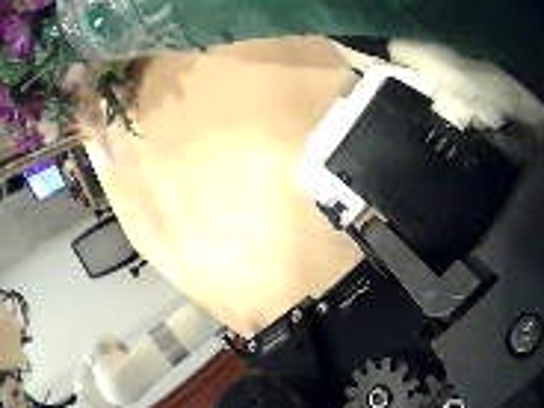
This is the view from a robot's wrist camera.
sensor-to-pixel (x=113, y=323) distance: 152.1 cm
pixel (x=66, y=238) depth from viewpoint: 178.6 cm
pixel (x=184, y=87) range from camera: 13.8 cm
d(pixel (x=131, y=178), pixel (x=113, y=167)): 9.8 cm
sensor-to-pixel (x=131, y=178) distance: 31.7 cm
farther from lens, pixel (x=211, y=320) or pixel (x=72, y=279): pixel (x=72, y=279)
